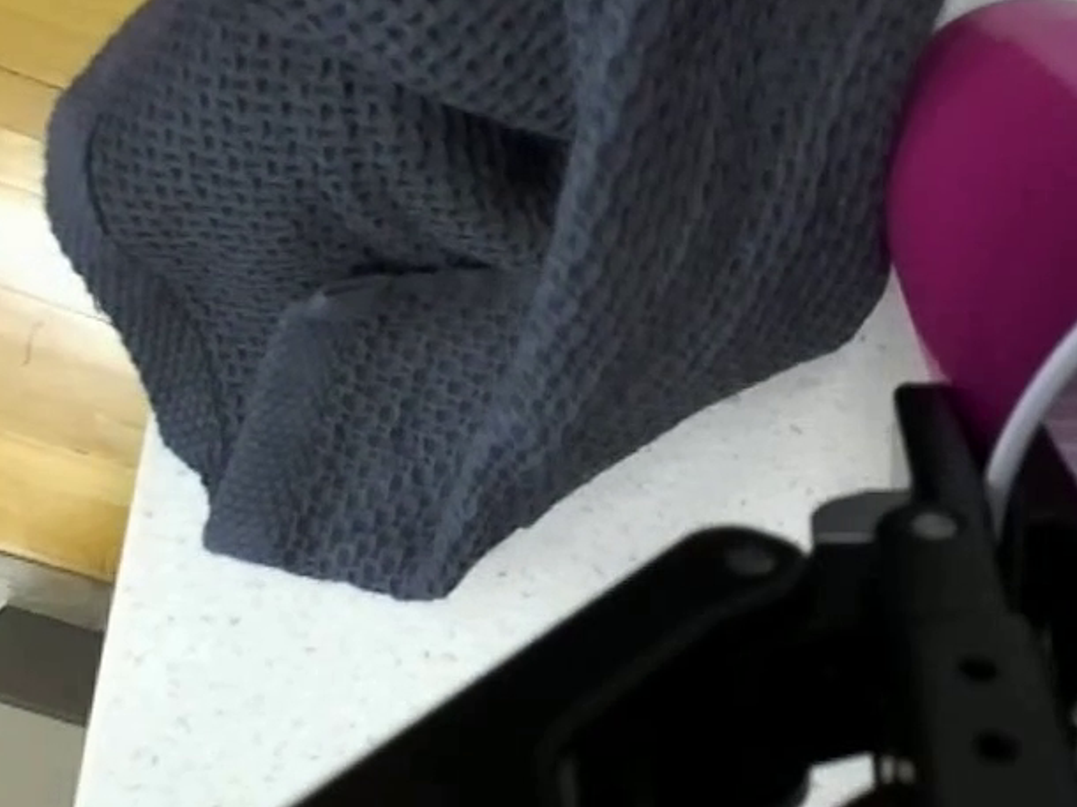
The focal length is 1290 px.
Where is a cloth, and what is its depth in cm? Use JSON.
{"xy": [466, 145], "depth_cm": 22.2}
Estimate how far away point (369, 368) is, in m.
0.27
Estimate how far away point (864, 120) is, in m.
0.22
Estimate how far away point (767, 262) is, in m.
0.23
